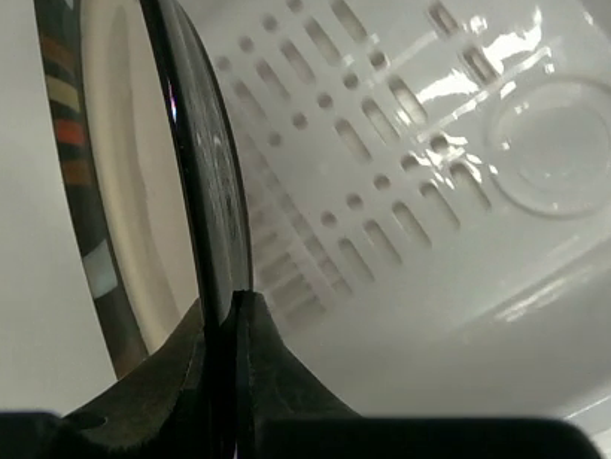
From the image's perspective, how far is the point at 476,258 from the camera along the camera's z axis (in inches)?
12.87

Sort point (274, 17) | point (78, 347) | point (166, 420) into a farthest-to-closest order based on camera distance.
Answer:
point (274, 17), point (78, 347), point (166, 420)

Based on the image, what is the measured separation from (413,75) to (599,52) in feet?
0.293

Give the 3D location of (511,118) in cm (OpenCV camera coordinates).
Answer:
(10.6, -5.7, 31.3)

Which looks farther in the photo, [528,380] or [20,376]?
[528,380]

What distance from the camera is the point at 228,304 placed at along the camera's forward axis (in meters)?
0.123

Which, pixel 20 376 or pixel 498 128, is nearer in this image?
pixel 20 376

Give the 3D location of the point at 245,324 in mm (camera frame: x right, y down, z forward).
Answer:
(-12, 19, 117)

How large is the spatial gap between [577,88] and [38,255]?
0.972 feet

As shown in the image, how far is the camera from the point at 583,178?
30.7 centimetres

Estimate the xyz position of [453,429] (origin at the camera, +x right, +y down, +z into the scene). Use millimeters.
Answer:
(8, 11, 34)

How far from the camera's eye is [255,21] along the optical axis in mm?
349

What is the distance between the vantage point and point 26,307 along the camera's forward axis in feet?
0.952

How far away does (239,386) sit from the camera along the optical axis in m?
0.087

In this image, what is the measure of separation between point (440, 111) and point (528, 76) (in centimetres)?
4.6

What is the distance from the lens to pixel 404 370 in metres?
0.350

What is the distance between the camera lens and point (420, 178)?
12.92 inches

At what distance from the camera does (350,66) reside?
1.102 ft

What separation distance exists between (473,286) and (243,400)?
0.885 ft

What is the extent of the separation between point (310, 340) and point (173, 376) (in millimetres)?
264

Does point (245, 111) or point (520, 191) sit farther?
point (245, 111)

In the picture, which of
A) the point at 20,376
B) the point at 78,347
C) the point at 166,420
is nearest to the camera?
the point at 166,420

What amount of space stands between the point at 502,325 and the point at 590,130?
0.370 ft
